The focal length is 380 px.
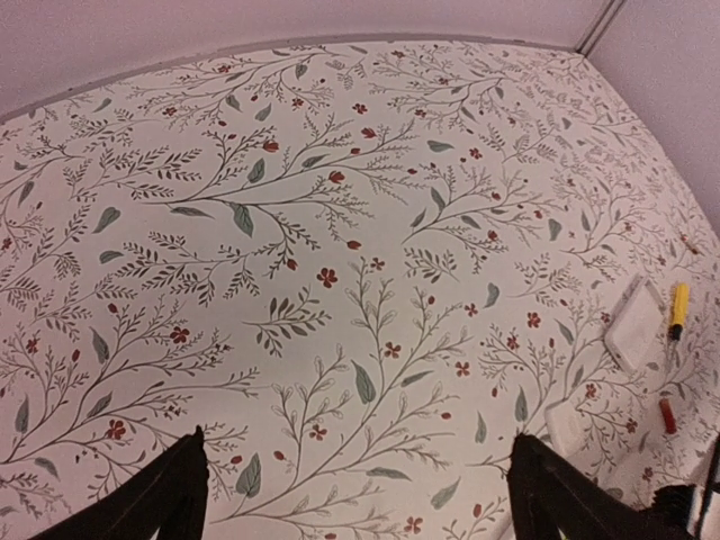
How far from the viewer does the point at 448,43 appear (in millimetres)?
526

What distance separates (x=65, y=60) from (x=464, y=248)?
51.8 centimetres

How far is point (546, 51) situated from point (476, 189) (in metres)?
0.465

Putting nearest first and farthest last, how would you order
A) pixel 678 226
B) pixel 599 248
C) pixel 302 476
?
1. pixel 302 476
2. pixel 599 248
3. pixel 678 226

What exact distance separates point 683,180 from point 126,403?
2.915 feet

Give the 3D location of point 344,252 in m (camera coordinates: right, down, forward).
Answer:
(-0.011, -0.011, 0.329)

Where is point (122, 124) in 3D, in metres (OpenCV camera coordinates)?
(-0.255, -0.153, 0.344)

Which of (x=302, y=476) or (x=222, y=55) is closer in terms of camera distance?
(x=302, y=476)

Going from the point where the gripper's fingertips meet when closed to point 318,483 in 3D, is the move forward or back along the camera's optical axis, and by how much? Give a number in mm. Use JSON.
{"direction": "forward", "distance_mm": 151}

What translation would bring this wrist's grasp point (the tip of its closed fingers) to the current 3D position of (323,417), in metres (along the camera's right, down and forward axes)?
(-0.025, 0.060, 0.173)

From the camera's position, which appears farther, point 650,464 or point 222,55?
point 222,55

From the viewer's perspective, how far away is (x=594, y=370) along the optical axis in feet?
1.070

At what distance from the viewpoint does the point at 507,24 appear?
22.49 inches

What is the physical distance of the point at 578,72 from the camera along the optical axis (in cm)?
60.4

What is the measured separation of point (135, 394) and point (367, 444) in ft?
0.584

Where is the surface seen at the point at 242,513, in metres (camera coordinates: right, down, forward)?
(-0.081, 0.175, 0.224)

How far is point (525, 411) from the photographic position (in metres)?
0.296

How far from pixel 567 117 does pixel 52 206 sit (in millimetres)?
683

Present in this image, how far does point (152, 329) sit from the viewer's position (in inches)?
10.53

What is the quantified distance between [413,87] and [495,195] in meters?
0.179

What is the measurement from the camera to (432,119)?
428 millimetres

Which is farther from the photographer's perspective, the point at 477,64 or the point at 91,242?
the point at 477,64

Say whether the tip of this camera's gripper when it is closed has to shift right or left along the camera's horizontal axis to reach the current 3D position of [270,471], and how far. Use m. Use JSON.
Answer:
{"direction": "left", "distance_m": 0.062}

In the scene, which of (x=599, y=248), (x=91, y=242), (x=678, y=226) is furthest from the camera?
(x=678, y=226)

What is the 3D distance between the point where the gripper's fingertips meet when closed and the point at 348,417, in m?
0.187

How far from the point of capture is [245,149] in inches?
14.07

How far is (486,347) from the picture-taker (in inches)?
12.45
